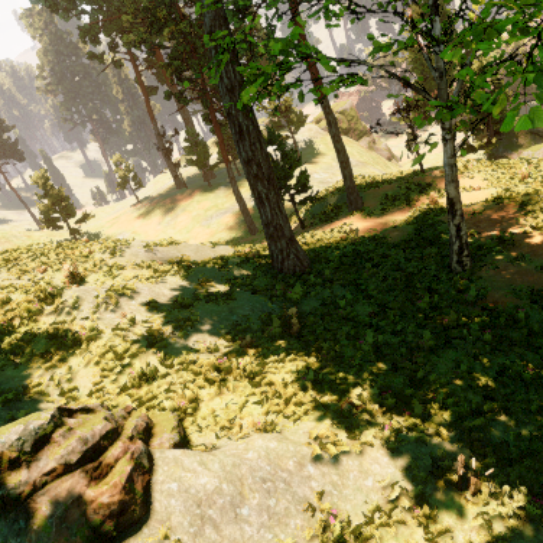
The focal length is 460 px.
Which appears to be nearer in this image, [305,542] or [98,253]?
[305,542]

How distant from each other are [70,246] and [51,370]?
8.36 m

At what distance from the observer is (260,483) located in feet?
24.2

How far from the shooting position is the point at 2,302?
13.2m

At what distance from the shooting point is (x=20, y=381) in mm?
10478

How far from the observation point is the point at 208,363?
34.4 feet

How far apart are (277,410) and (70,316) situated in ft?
21.7

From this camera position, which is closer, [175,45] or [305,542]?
[305,542]

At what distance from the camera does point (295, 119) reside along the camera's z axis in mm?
51705

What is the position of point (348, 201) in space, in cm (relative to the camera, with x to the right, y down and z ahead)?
(425, -375, 2571)

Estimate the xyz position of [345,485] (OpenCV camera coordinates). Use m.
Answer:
(1.28, 3.69, 7.65)

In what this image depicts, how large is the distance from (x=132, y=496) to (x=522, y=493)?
20.0ft

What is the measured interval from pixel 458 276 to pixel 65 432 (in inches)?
440

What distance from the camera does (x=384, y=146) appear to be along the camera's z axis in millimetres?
64576

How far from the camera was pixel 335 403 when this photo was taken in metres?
9.39

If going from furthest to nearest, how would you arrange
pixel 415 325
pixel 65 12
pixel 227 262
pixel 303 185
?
1. pixel 65 12
2. pixel 303 185
3. pixel 227 262
4. pixel 415 325

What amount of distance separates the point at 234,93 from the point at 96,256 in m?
7.87

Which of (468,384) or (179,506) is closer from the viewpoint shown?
(179,506)

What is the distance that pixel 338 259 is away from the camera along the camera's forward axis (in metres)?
16.6

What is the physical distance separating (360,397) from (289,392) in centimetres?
149

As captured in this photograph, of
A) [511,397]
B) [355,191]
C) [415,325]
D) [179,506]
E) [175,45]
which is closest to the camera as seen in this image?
[179,506]

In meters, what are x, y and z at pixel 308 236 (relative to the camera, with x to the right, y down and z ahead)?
(1.86, -1.70, 23.37)

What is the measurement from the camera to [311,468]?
774 cm
